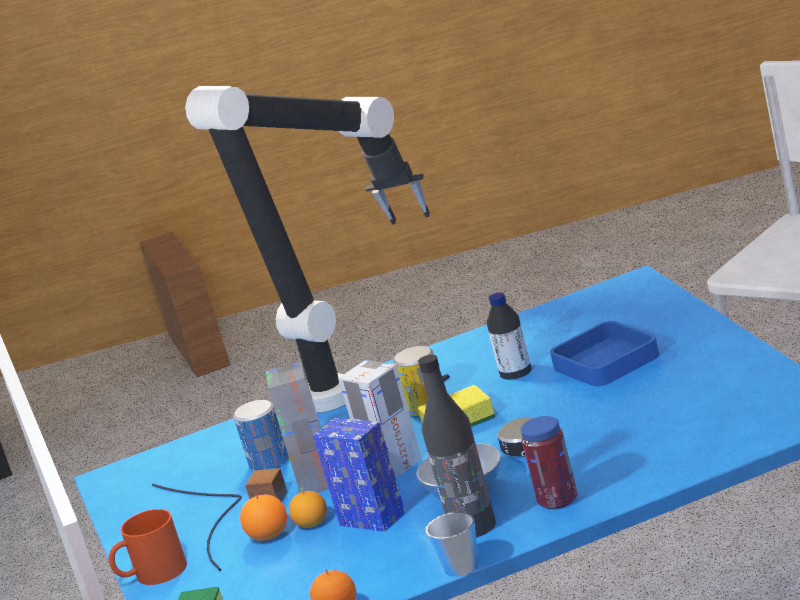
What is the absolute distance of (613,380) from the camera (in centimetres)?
354.8

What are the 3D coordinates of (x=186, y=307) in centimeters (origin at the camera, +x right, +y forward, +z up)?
(-64.1, 604.1, -2.3)

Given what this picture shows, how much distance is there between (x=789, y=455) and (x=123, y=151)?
3.529 metres

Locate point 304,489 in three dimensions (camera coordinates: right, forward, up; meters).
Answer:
(-0.163, 3.435, -0.324)

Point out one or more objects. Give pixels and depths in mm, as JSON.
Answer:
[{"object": "bottle", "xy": [507, 339], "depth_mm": 3628}, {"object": "box", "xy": [383, 406], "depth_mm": 3376}]

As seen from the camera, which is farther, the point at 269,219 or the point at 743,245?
the point at 743,245

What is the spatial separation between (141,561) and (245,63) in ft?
10.465

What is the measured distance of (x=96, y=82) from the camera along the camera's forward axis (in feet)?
20.401

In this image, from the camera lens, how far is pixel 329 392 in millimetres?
3722

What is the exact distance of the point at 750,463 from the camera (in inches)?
124.58

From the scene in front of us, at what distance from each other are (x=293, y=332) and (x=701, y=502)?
139.9cm

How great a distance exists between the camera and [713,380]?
345.4 cm

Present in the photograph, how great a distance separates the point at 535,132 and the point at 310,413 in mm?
3163

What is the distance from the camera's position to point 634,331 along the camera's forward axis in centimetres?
364.0

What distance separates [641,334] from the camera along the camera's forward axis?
3624mm

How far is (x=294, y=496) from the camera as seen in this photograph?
3.329 m

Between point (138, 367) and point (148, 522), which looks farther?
point (138, 367)
